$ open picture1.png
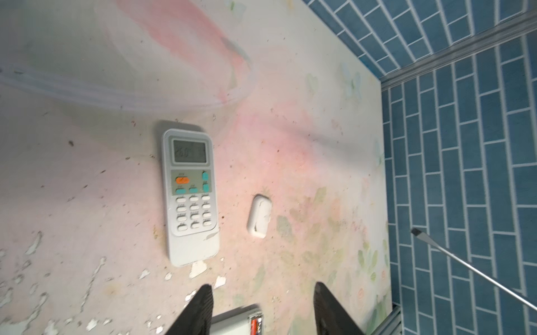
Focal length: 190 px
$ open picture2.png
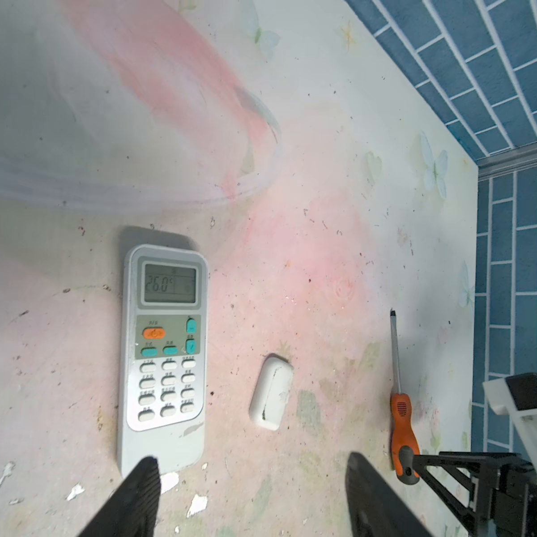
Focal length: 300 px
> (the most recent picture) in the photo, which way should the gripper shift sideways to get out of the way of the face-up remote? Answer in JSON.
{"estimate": "right"}
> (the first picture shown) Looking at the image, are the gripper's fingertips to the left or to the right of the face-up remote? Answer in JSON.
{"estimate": "right"}
